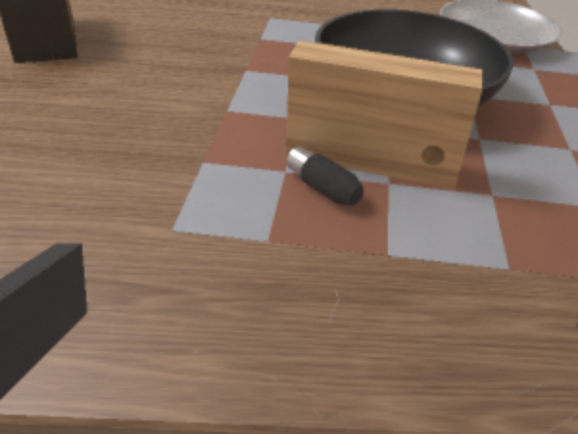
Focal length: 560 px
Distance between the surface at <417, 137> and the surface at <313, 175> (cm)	5.6cm
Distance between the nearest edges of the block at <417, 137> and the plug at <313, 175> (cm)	0.5cm
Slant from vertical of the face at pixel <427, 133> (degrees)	0 degrees
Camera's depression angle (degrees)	41 degrees
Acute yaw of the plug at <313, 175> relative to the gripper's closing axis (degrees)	42 degrees
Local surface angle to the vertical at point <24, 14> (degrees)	0 degrees
